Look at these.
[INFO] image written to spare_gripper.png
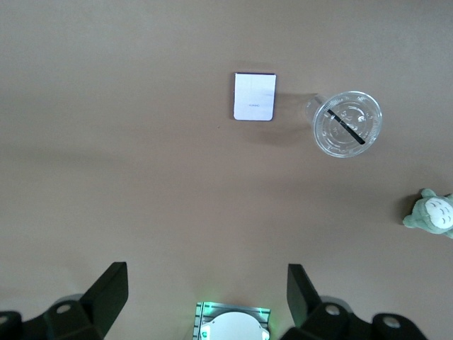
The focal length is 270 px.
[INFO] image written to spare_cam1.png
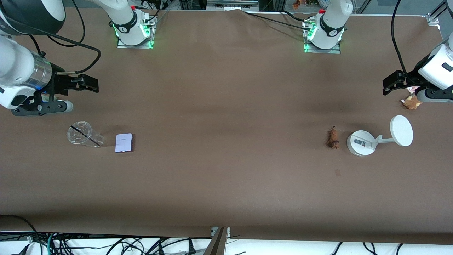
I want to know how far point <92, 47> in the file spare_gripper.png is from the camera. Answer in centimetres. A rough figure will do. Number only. 49
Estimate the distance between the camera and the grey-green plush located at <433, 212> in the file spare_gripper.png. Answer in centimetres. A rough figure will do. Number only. 54
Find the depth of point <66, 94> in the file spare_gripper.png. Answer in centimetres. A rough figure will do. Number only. 52
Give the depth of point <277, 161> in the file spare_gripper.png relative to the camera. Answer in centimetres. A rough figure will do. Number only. 57
